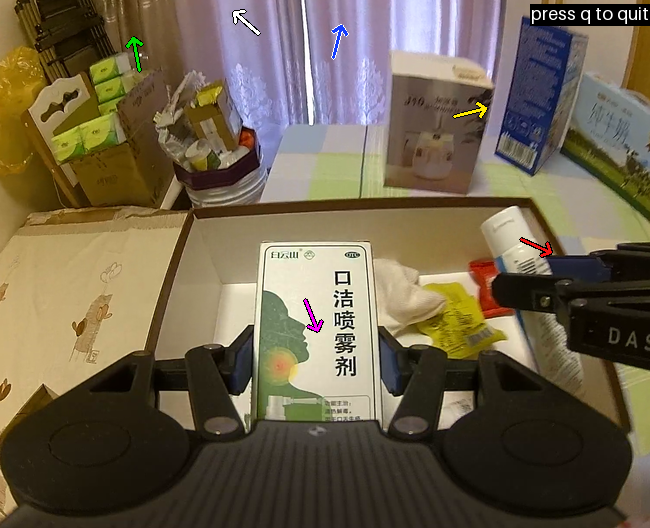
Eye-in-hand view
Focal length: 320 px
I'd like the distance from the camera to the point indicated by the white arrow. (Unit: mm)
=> Roughly 1005 millimetres
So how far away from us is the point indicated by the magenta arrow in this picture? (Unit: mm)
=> Roughly 120 millimetres
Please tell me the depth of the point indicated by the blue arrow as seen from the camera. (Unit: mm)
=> Roughly 1054 millimetres
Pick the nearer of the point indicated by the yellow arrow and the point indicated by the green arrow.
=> The point indicated by the yellow arrow
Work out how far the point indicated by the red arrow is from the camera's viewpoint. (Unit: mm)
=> Roughly 241 millimetres
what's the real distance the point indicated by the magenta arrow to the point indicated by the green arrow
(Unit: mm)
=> Roughly 1698 millimetres
